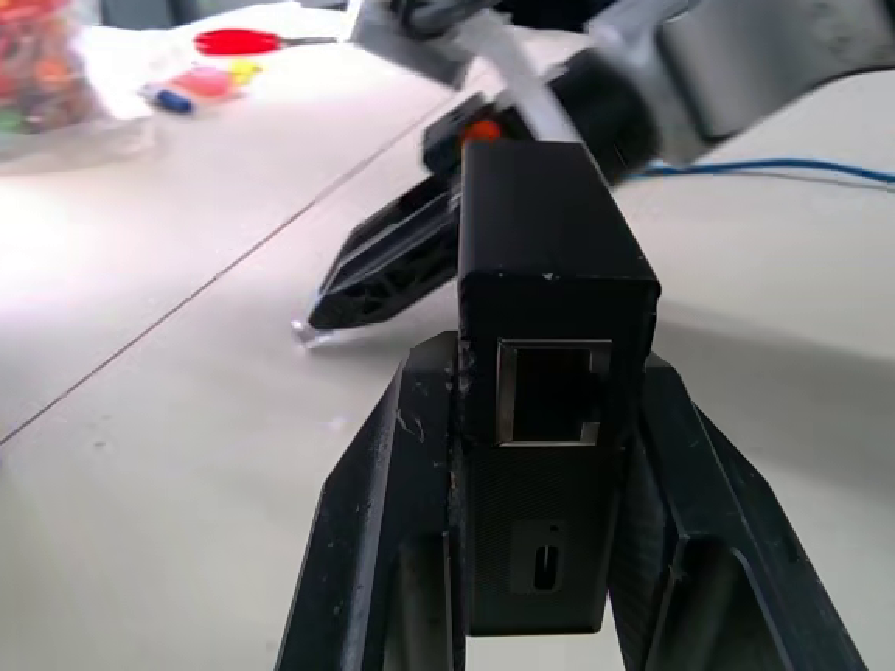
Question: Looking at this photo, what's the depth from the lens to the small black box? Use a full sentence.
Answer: From the viewpoint of this photo, the small black box is 2.6 inches away.

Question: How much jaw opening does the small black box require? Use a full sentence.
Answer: Side to side, the width of the small black box is about 0.8 inches.

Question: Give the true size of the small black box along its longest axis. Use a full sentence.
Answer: In real life, the small black box is about 2.9 inches long.

